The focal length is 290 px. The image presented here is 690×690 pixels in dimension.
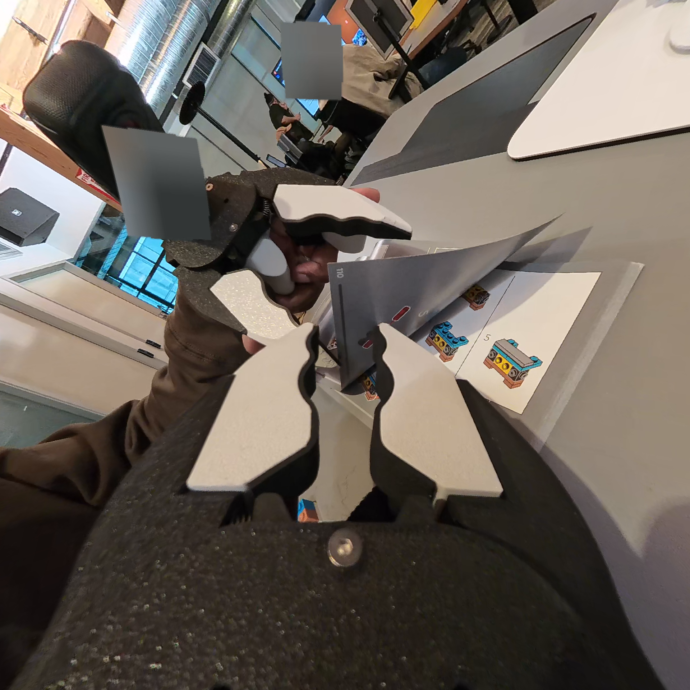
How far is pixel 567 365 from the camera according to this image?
0.123 metres

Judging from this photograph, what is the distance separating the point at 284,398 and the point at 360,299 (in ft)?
0.215

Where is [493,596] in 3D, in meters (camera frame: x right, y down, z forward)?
(0.023, 0.039, 0.045)

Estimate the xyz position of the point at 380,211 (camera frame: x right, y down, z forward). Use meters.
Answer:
(0.021, -0.079, 0.172)

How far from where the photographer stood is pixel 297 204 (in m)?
0.184

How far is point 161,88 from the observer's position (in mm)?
3916

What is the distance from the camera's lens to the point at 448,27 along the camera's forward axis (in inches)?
134.74

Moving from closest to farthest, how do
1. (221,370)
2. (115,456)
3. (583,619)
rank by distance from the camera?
(583,619), (221,370), (115,456)

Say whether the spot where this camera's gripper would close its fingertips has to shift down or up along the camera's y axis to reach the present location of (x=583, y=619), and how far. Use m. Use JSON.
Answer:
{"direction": "down", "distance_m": 0.052}

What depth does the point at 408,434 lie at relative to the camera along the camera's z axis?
7.6cm

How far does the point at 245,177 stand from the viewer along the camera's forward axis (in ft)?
0.639

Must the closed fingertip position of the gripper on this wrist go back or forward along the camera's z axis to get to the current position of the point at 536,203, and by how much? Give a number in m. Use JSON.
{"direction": "forward", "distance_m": 0.039}

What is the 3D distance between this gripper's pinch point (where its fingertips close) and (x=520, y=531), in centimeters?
10.5

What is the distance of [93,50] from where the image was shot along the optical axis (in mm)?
116

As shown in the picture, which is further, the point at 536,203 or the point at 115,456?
the point at 115,456

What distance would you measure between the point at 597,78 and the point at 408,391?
0.858 ft

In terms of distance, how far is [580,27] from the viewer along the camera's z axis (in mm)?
242

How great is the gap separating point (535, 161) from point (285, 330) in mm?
212

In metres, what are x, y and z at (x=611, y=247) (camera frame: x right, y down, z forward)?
(0.123, -0.045, 0.134)

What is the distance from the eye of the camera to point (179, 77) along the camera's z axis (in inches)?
163.73

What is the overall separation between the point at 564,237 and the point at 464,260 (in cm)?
6.2

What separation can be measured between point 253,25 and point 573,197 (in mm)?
7454

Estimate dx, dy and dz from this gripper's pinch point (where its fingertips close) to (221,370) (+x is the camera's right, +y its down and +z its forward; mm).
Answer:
(-123, 33, 144)

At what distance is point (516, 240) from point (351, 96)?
2122 millimetres

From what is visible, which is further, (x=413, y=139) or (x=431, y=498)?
(x=413, y=139)

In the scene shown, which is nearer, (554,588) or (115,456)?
(554,588)

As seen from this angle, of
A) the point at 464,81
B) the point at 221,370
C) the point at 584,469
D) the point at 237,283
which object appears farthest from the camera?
the point at 464,81
